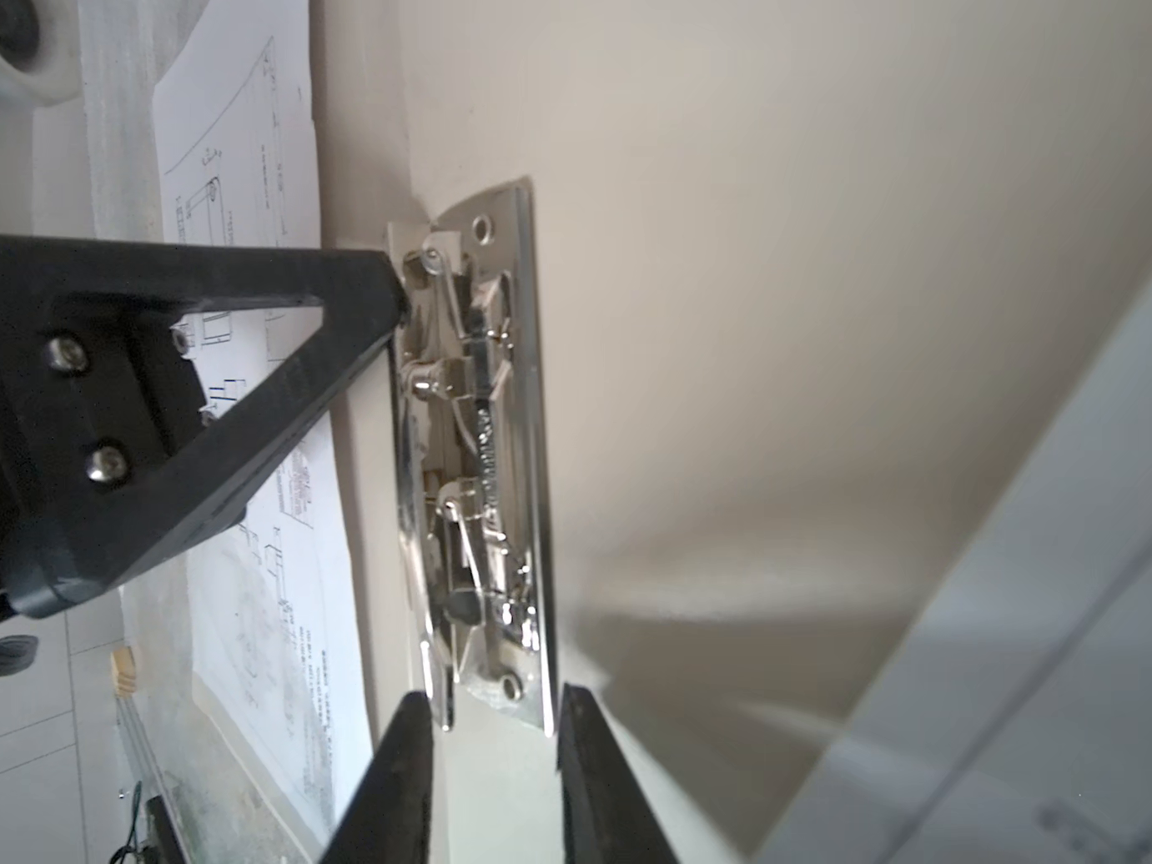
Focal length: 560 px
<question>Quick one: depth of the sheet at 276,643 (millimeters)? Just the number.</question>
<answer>229</answer>
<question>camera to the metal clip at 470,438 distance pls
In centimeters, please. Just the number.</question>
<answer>12.2</answer>
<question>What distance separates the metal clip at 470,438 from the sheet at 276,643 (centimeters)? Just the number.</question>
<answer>16.1</answer>
